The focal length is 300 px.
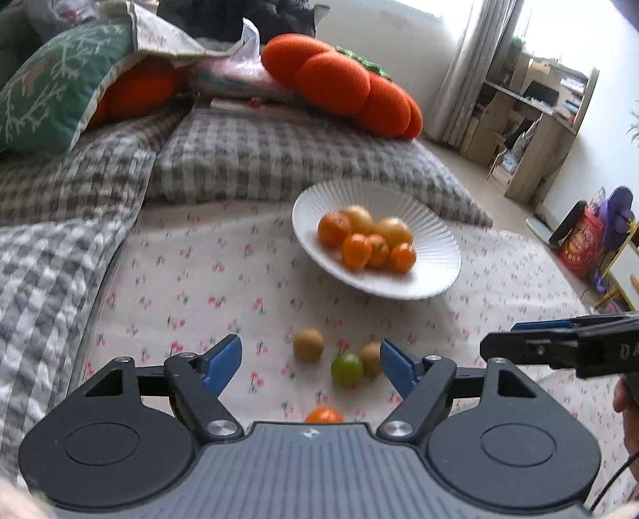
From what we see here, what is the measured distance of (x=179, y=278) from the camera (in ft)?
0.944

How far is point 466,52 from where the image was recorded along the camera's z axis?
152.4cm

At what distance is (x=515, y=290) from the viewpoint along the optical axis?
1.290 feet

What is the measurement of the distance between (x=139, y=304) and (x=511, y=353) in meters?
0.302

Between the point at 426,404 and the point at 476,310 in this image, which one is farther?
the point at 476,310

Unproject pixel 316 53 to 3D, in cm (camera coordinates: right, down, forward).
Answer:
(1.2, -38.8, 42.2)

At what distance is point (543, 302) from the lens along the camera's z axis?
38.9 centimetres

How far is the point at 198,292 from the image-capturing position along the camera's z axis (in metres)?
0.282

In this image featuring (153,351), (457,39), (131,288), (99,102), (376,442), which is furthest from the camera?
(457,39)

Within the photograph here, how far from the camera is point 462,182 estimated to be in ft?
5.420

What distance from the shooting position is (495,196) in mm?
1649

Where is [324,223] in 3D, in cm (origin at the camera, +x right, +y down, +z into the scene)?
(1.5, -5.3, 31.6)

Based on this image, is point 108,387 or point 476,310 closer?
point 108,387

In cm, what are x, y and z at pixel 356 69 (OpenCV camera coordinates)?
(8.0, -34.9, 41.9)

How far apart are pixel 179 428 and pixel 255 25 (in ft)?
3.733

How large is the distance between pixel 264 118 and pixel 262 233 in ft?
0.827

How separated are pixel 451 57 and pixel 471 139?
721mm

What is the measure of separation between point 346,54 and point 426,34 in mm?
1995

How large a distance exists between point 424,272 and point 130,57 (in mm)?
556

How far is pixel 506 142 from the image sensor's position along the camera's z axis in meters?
1.586

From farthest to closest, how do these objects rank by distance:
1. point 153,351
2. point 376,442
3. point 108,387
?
point 153,351
point 108,387
point 376,442

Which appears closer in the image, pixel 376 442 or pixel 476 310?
pixel 376 442

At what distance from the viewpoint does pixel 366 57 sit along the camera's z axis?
179.2 cm
